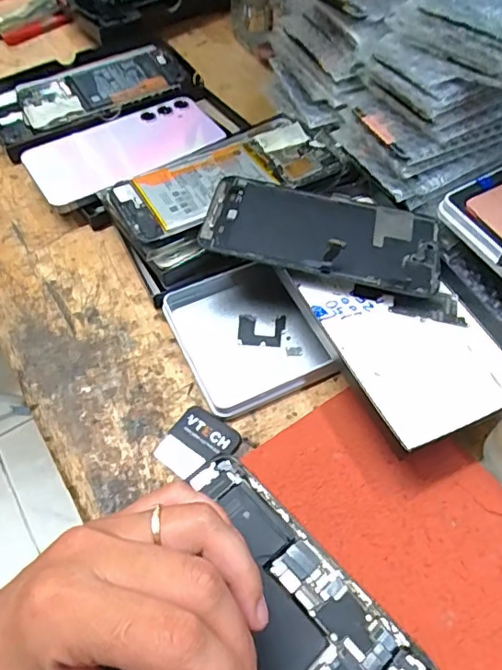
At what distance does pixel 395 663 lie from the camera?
0.253 metres

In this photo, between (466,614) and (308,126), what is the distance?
13.36 inches

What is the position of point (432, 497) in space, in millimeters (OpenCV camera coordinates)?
(104, 93, 305)

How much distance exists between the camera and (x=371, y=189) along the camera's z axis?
393mm

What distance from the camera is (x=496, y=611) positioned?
27.3 centimetres

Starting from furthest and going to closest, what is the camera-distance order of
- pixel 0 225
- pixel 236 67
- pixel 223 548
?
pixel 236 67 > pixel 0 225 > pixel 223 548

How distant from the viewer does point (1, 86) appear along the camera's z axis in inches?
19.19

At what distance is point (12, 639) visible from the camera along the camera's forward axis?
17.8cm

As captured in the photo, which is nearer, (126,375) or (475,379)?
(475,379)

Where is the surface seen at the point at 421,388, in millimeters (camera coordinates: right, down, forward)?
(99, 31, 310)

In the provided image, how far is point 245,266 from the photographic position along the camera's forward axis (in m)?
0.384

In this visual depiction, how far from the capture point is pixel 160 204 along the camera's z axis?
37.9 cm

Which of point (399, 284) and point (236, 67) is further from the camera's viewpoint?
point (236, 67)

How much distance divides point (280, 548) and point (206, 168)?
0.872 ft

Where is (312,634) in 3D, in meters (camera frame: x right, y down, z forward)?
(0.030, 0.147, 0.262)

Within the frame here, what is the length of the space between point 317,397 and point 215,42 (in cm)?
41.3

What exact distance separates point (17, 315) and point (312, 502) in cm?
24.2

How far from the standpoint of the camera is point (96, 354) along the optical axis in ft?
1.194

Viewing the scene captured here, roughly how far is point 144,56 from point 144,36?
0.027m

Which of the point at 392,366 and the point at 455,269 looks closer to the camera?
the point at 392,366

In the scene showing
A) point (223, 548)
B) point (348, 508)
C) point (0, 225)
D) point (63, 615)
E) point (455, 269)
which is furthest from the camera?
point (0, 225)

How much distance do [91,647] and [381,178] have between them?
1.065 feet

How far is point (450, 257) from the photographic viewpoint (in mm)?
374
